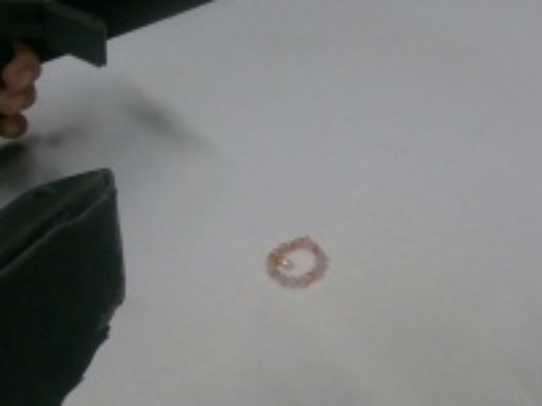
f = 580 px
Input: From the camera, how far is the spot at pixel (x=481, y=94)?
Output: 33.3cm.
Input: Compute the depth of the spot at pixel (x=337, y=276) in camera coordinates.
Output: 25.1cm.
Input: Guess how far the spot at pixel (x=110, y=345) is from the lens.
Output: 25.2cm.
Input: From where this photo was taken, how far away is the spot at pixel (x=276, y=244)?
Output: 27.6cm.
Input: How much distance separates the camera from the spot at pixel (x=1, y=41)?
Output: 32.6cm.
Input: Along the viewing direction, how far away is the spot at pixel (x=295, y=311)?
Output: 24.3cm.
